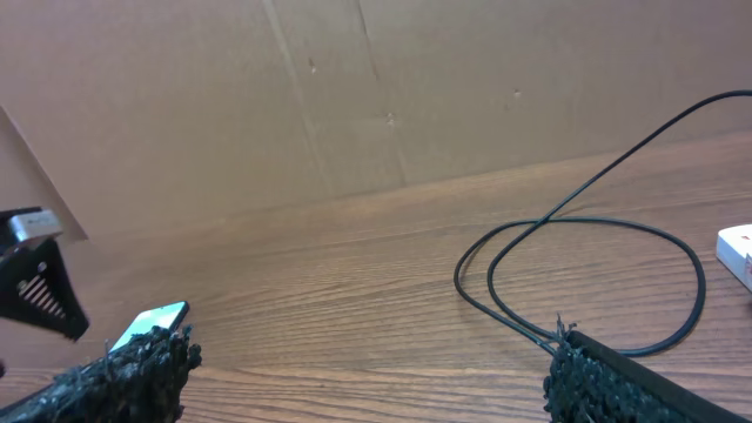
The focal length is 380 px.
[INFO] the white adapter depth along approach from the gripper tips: 0.193 metres
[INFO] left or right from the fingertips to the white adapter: right
